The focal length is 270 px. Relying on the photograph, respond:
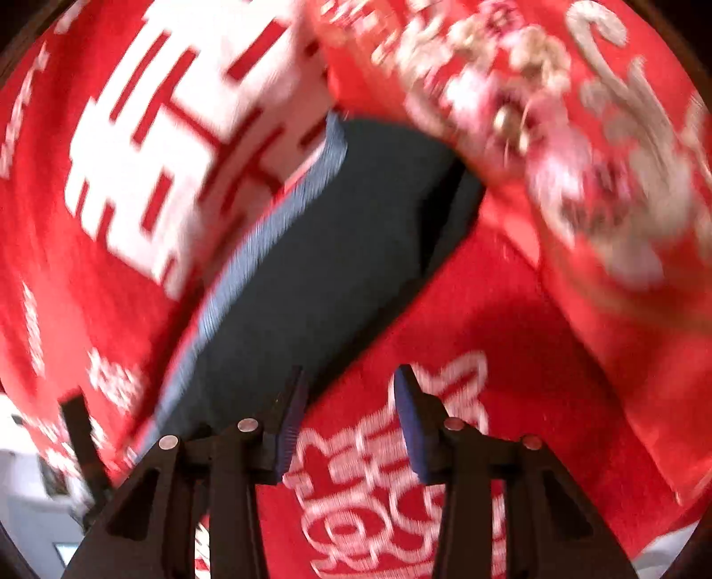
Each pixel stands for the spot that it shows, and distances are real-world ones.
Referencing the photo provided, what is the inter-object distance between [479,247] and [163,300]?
0.357m

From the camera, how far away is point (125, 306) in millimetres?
287

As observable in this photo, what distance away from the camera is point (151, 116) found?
16.8cm

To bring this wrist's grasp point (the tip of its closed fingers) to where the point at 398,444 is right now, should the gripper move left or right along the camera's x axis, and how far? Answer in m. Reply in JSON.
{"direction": "right", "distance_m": 0.030}

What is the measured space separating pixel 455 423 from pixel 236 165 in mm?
283

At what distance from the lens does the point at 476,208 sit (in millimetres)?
160

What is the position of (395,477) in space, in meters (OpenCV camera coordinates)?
(0.030, 0.113, 0.150)

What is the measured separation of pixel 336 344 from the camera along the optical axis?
196 mm

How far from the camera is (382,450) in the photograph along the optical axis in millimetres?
160

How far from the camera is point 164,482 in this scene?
4.7cm

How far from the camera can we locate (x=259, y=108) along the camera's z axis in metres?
0.203

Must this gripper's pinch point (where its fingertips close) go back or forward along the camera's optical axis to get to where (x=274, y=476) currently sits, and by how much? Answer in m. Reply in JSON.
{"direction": "back", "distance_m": 0.066}

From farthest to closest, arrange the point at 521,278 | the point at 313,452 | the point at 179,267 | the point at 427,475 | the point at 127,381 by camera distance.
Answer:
the point at 127,381 → the point at 179,267 → the point at 313,452 → the point at 521,278 → the point at 427,475

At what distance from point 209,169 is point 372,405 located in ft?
0.848

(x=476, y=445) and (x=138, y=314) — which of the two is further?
(x=138, y=314)

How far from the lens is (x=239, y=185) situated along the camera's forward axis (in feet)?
0.854

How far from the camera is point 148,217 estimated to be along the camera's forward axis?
235 mm

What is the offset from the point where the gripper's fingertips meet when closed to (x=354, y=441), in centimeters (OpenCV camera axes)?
(0.3, 5.8, 4.2)

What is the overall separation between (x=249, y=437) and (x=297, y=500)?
0.545 feet

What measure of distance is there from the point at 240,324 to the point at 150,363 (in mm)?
256

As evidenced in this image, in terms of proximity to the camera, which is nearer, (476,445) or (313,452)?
(476,445)

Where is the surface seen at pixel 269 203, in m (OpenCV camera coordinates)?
(-0.096, -0.118, 0.307)

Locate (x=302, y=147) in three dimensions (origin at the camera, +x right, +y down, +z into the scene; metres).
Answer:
(-0.051, -0.170, 0.265)

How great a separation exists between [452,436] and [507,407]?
3.66 inches

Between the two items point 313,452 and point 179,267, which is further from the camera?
point 179,267

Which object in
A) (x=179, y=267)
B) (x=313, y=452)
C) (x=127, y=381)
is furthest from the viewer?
(x=127, y=381)

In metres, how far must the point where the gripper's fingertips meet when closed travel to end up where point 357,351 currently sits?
0.058
